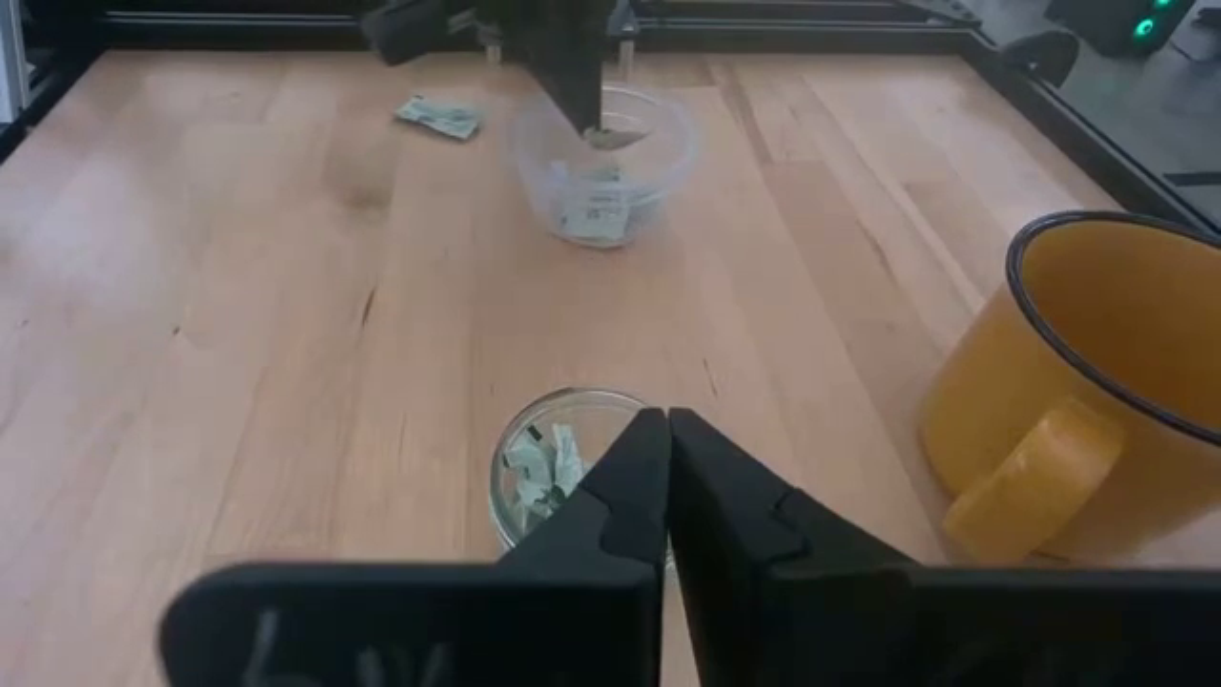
Horizontal centring check: should the handle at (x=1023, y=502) move left or right, with the camera held still? -> Left
right or left: to end up in the horizontal centre of the frame, which way does the amber mug move? -> Left
